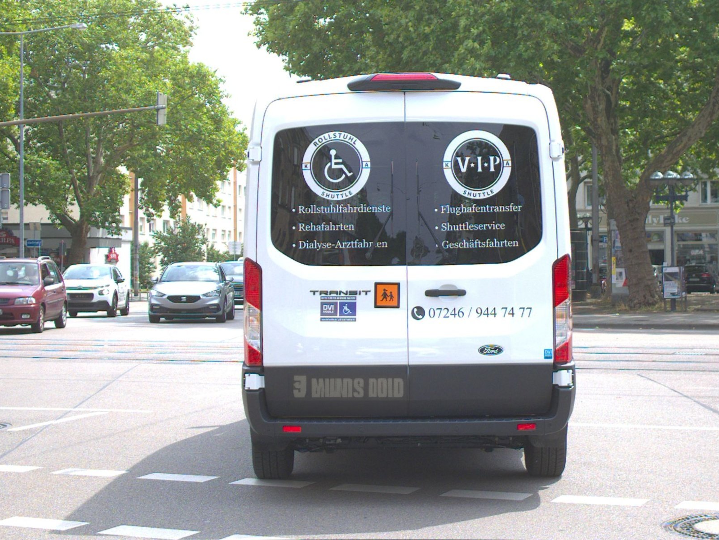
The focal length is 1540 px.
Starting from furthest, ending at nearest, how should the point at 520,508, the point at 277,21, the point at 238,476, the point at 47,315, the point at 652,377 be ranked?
the point at 277,21
the point at 47,315
the point at 652,377
the point at 238,476
the point at 520,508

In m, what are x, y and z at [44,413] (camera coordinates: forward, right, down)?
(14.64, -2.98, 1.35)

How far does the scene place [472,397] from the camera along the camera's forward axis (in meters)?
8.51

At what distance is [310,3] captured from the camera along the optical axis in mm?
42648

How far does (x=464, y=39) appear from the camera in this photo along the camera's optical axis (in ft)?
126

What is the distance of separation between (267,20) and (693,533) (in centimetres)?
3810

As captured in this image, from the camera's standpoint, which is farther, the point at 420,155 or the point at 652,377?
the point at 652,377

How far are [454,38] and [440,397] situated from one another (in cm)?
3077

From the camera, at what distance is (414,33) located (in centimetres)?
3964

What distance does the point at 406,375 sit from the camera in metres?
8.52

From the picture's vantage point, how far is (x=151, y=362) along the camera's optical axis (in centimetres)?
2078

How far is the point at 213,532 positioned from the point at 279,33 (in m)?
36.2

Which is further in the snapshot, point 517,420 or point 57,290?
point 57,290

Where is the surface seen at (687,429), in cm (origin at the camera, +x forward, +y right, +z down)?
(1240, 265, 128)

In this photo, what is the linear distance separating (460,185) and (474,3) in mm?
30090

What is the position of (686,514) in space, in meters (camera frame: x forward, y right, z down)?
(8.61, 1.83, 1.36)

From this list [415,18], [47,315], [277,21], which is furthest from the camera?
[277,21]

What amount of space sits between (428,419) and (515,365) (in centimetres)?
57

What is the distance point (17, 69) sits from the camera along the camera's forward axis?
65211mm

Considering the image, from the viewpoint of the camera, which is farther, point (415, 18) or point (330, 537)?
point (415, 18)

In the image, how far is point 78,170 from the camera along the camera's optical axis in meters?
77.9

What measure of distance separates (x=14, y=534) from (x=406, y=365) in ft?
7.58

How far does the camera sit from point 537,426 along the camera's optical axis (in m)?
8.63
